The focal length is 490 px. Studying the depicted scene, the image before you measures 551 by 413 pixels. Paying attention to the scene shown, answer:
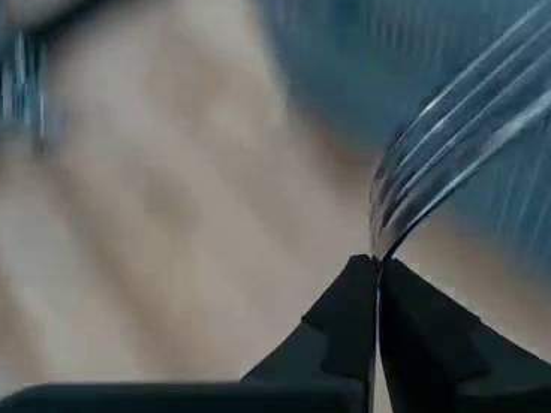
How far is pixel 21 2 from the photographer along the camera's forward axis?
0.682 m

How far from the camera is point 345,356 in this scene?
6.3cm

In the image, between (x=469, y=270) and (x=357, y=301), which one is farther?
(x=469, y=270)

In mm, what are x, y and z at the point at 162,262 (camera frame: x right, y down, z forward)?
(-93, 47, 424)

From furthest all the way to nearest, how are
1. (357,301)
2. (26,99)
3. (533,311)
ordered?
(26,99), (533,311), (357,301)

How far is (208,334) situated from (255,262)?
6.6 centimetres

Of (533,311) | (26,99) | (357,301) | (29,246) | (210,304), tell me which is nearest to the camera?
(357,301)

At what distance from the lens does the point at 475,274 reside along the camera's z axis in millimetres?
348

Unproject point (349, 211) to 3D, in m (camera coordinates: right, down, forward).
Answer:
(0.063, 0.004, 0.404)

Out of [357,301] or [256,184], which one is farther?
[256,184]

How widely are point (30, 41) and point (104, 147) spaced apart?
8.52 inches

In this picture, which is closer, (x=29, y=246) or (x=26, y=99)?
(x=29, y=246)

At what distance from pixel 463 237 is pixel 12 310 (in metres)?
0.376

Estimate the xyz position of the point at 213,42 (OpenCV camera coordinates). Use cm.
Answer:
(-7.0, -18.8, 57.0)

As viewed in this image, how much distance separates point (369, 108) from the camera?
0.396 metres

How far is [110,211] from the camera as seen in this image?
0.468 metres

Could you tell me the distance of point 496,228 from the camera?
34.6 centimetres

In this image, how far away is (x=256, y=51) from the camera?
542 mm

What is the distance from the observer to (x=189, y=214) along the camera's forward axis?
443 millimetres

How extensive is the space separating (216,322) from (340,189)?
0.489ft

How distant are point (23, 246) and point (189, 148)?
0.172m

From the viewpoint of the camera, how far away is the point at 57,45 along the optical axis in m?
0.625

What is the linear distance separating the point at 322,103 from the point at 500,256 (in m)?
0.210
